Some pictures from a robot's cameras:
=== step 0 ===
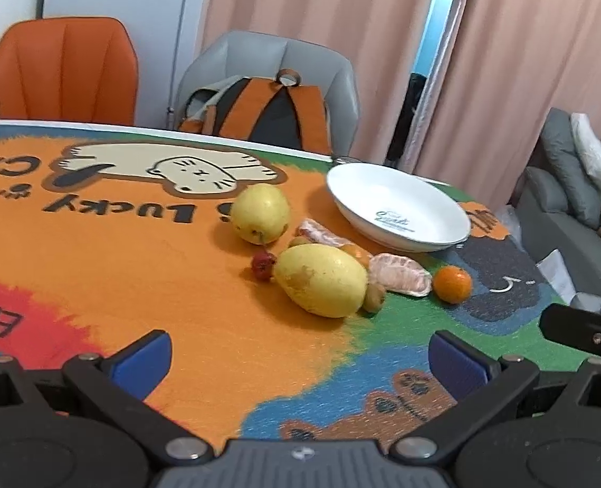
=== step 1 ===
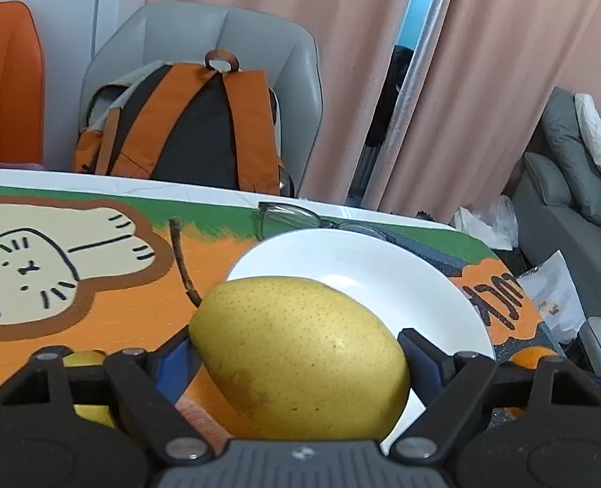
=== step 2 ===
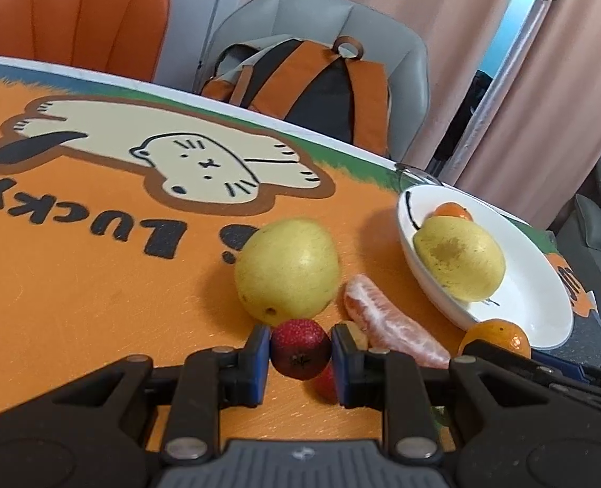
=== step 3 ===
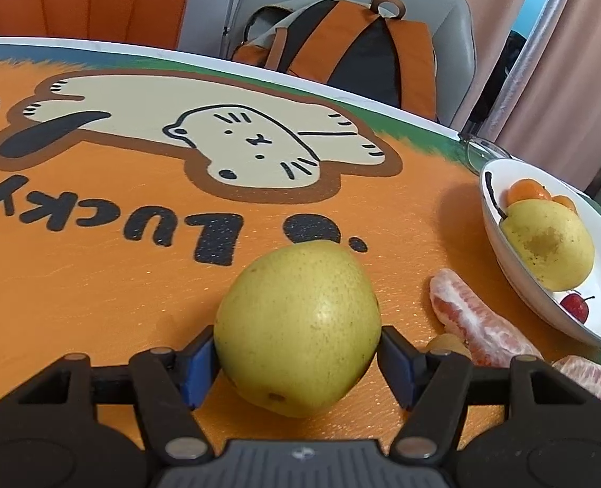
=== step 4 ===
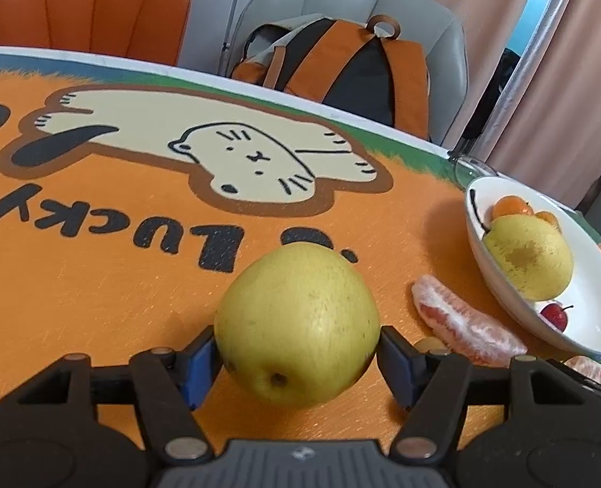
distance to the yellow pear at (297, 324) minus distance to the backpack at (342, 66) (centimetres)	-51
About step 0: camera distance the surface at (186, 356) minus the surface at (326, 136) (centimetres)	-61
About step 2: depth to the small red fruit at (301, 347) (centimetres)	13
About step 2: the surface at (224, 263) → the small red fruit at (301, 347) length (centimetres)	15
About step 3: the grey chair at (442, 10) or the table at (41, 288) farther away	grey chair
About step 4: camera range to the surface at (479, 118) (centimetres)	157
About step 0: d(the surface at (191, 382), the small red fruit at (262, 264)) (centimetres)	14
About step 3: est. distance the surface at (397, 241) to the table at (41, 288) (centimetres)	22
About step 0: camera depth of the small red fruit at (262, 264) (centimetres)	36
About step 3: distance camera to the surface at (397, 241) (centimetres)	26
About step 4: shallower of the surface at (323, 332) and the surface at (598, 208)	surface at (323, 332)
